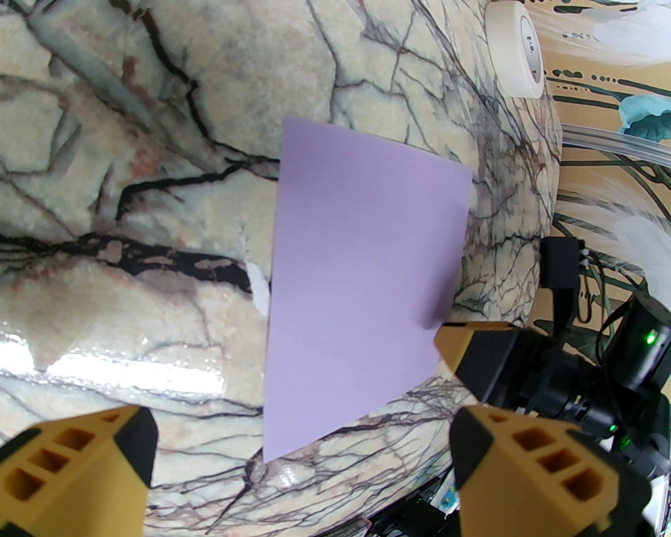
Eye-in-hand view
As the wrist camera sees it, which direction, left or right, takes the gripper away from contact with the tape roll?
left

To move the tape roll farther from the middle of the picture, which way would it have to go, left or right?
right

